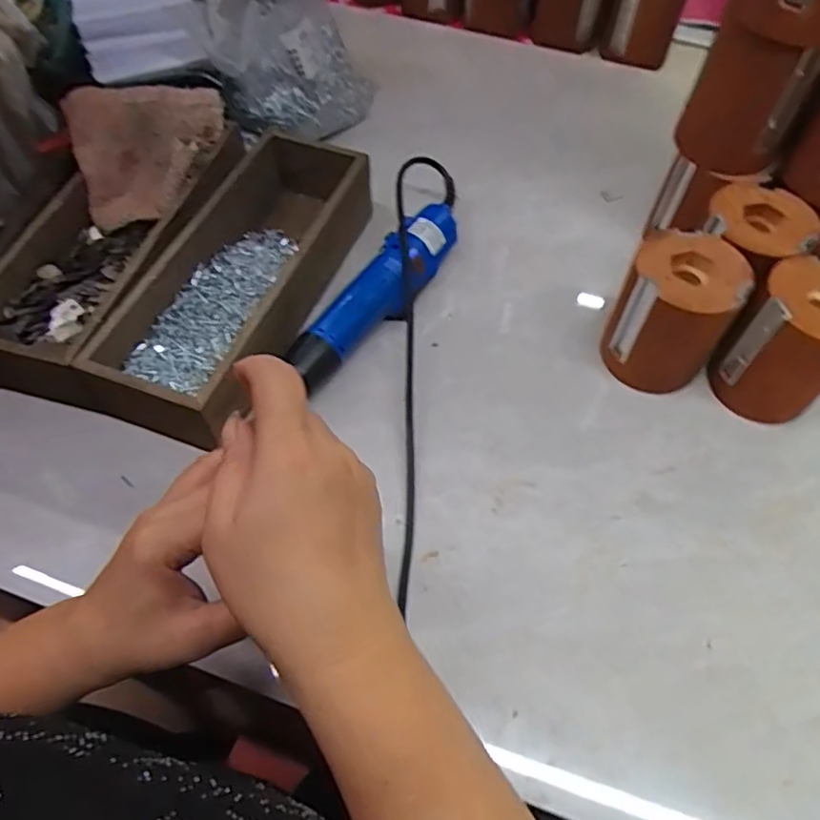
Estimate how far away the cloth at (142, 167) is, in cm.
53.3
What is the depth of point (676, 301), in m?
0.433
